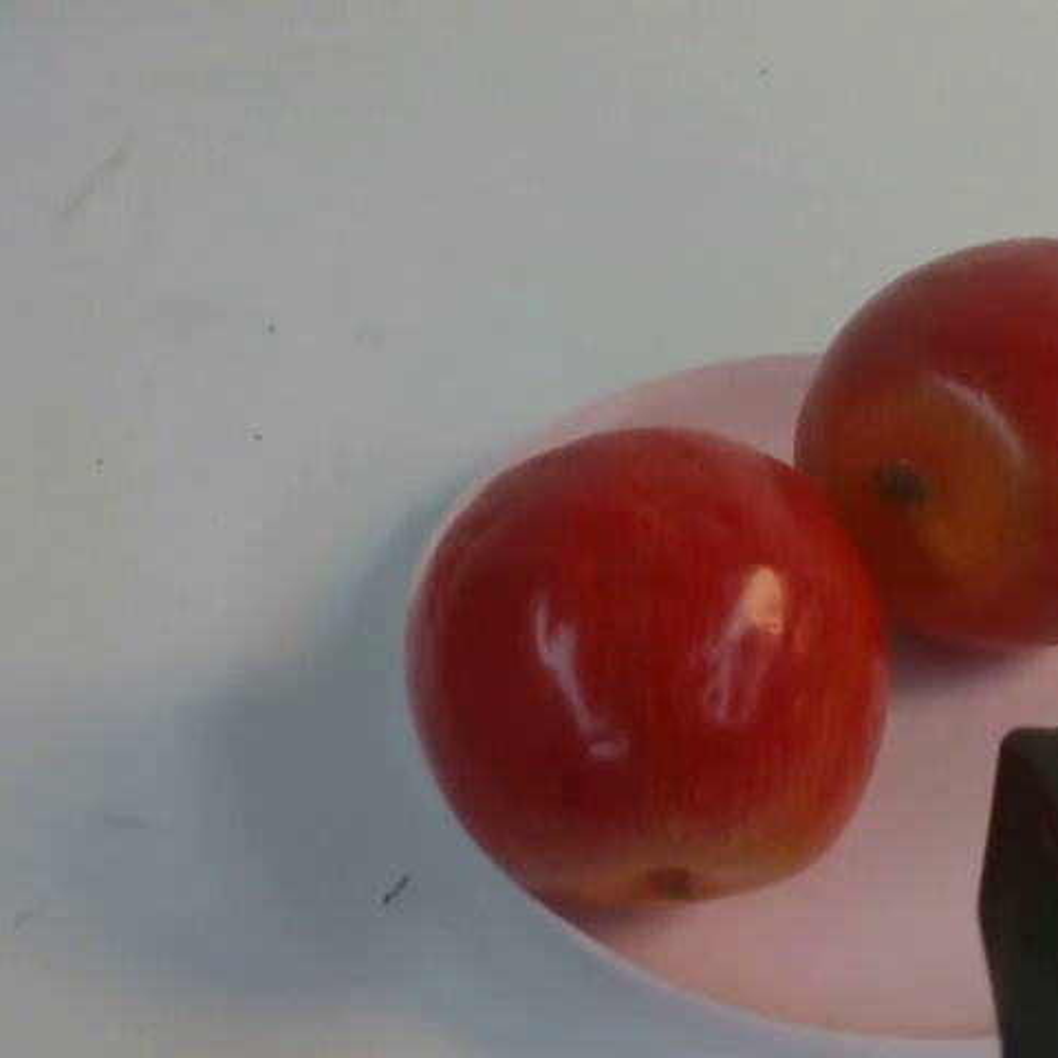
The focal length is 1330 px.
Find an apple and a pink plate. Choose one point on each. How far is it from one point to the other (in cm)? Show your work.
Apple: pixel (649, 638), depth ≈ 19.3 cm
Pink plate: pixel (865, 946), depth ≈ 23.9 cm
Offset across the image ≈ 7.0 cm
Depth offset = 23.9 - 19.3 = 4.6 cm
Distance = √(offset across the image² + depth offset²) = √(7.0² + 4.6²) = 8.4 cm
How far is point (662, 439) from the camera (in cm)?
22.1
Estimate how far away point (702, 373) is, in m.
0.337
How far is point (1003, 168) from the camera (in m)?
0.450
